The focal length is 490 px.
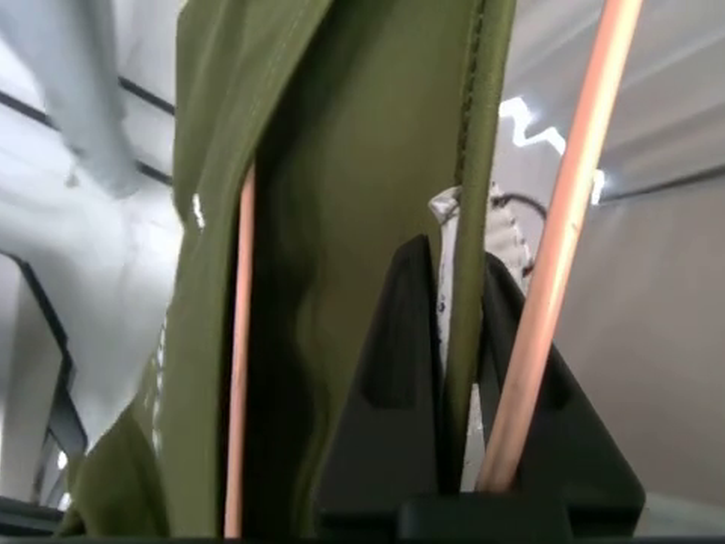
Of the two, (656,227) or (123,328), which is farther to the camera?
(656,227)

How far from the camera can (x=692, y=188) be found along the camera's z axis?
1.234 meters

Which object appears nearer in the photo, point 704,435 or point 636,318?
point 704,435

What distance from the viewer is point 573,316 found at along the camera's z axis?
4.439ft

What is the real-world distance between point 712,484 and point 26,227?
1403 mm

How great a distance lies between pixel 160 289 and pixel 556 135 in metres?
1.232

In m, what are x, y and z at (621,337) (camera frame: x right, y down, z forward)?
(0.675, 0.171, 1.199)

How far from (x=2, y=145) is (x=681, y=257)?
1501mm

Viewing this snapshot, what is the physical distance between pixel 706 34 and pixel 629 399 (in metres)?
0.907

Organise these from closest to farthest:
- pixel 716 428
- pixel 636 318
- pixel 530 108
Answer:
pixel 716 428 → pixel 636 318 → pixel 530 108

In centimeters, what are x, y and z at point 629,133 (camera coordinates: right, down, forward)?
(84.6, -43.9, 145.5)

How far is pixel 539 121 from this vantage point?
4.888ft

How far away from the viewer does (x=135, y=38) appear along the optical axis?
1.059 metres

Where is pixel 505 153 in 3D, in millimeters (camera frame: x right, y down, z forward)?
(453, -374, 1491)

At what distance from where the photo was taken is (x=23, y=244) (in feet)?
3.039

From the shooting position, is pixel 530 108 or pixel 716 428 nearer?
pixel 716 428

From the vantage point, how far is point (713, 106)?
4.136 ft

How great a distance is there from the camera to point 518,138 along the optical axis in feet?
5.017

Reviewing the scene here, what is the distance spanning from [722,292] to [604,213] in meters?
0.464

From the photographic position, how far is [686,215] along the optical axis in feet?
3.961

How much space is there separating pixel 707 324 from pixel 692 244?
230 mm

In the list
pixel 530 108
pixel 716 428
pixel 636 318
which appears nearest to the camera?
pixel 716 428

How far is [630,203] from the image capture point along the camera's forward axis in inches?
54.08
